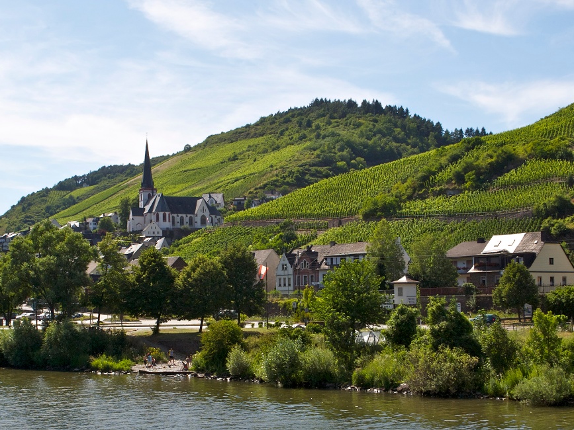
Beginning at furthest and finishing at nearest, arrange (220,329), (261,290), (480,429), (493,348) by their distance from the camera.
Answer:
1. (261,290)
2. (220,329)
3. (493,348)
4. (480,429)

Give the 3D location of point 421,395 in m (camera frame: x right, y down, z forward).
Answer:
(5.83, 7.84, 38.72)

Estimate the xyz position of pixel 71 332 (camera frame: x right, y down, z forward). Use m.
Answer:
(-13.36, 7.29, 54.83)

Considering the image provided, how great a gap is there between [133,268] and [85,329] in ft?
19.5

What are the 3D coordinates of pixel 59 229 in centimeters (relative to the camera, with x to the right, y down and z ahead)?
(-1614, 101, 6255)

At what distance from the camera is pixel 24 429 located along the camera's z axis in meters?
33.2

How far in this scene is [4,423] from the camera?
3468cm

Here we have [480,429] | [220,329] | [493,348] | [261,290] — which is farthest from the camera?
[261,290]

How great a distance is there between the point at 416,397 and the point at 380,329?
686 cm

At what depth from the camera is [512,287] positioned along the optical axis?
55018 millimetres

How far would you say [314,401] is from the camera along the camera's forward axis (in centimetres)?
3819

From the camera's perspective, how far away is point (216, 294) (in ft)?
189

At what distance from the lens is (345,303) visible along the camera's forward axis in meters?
44.1

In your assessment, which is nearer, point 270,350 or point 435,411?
point 435,411

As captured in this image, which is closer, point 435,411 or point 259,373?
point 435,411

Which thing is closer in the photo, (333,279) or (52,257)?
(333,279)

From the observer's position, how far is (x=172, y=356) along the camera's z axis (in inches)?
2110

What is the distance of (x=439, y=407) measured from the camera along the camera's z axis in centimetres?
3541

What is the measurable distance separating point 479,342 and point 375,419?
7.86m

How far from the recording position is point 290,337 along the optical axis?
151ft

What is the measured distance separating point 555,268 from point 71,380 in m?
40.2

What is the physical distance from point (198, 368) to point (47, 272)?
45.1 ft

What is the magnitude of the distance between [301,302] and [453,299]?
15940 millimetres
